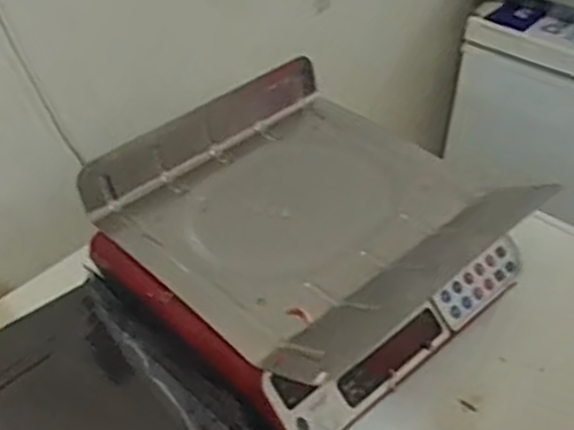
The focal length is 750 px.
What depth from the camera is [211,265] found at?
71.5 cm

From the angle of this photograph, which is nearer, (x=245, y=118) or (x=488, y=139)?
(x=245, y=118)

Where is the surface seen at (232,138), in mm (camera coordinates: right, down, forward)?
(-62, -87, 852)

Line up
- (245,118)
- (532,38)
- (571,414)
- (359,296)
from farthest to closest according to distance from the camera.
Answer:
1. (532,38)
2. (245,118)
3. (571,414)
4. (359,296)

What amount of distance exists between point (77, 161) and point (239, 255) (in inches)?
9.56

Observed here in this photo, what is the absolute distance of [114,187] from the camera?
763 mm

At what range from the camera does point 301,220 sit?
0.760m

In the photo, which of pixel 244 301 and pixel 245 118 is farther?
pixel 245 118

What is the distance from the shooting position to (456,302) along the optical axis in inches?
30.26

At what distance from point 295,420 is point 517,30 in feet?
2.760

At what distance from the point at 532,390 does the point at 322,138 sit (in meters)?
0.342

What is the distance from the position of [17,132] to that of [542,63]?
32.39 inches

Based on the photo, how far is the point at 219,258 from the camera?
72.1 cm

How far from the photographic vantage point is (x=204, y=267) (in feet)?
2.339

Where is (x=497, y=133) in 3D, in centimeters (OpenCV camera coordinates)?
(33.8, -13.3, 128.1)

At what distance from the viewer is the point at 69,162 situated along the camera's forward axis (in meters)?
0.831

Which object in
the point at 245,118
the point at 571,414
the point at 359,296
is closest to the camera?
the point at 359,296

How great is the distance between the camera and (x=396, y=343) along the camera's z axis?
720 mm

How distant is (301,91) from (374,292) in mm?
304

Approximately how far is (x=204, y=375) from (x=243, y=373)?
0.070 meters

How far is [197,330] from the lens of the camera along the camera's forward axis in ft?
2.248

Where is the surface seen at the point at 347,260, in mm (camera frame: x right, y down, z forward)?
(56, 43, 727)

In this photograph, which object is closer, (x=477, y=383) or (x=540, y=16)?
(x=477, y=383)
